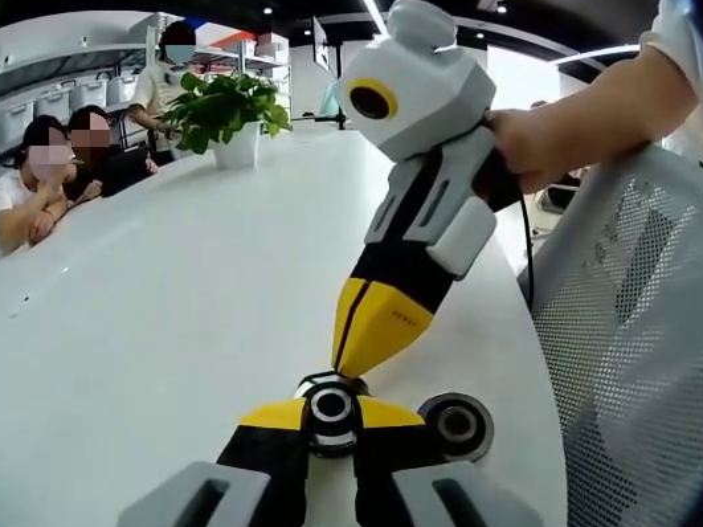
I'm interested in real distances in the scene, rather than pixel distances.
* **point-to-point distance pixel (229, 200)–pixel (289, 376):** 15.0 inches.
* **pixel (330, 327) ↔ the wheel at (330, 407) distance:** 2.9 inches.
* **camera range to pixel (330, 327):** 7.5 inches.
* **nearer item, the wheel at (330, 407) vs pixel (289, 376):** The wheel at (330, 407).
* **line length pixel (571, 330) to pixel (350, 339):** 7.0 inches.
